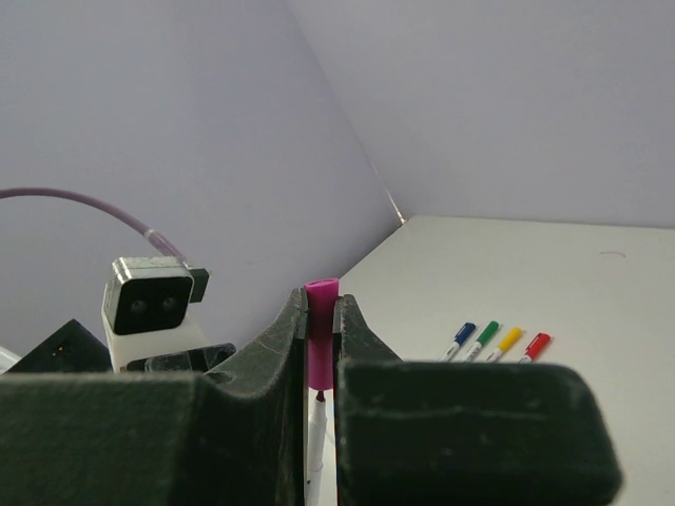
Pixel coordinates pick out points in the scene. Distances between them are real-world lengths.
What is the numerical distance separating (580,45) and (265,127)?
591 mm

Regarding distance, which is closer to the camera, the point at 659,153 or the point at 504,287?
the point at 659,153

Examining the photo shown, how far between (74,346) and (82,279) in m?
0.54

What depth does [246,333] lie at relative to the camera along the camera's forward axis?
90.8 centimetres

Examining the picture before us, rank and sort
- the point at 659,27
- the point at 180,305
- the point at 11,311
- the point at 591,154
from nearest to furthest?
the point at 180,305, the point at 659,27, the point at 591,154, the point at 11,311

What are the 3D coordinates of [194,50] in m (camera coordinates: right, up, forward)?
(-0.288, 0.382, 0.785)

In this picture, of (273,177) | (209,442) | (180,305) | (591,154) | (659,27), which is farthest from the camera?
(273,177)

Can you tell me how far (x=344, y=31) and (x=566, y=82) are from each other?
43.9 cm

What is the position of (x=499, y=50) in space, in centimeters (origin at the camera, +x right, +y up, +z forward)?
(22.2, 28.9, 59.4)

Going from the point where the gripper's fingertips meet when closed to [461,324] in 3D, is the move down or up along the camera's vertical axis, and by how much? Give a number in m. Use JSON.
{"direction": "down", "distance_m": 0.095}

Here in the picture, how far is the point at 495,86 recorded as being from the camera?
2.095 feet

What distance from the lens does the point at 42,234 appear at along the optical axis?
0.69 m

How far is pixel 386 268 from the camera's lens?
883mm

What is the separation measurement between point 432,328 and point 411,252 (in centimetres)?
26.3

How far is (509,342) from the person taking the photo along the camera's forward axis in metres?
0.55

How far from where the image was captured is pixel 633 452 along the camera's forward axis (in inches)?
14.70

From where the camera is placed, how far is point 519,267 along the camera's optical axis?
671 mm

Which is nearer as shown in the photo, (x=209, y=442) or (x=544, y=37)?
(x=209, y=442)

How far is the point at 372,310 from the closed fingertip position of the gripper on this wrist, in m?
0.64

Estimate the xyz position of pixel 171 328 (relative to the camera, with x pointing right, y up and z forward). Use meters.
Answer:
(-0.108, -0.048, 0.255)

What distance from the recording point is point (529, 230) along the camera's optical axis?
0.74m

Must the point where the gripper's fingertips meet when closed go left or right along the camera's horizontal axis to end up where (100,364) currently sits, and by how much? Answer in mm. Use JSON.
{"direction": "left", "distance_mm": 164}

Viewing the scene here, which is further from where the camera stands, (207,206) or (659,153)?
(207,206)

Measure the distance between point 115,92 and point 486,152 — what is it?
0.67 m

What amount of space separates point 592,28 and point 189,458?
619mm

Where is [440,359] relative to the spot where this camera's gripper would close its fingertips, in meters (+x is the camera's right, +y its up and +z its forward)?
(0.136, -0.137, 0.431)

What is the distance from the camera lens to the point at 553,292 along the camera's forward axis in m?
0.59
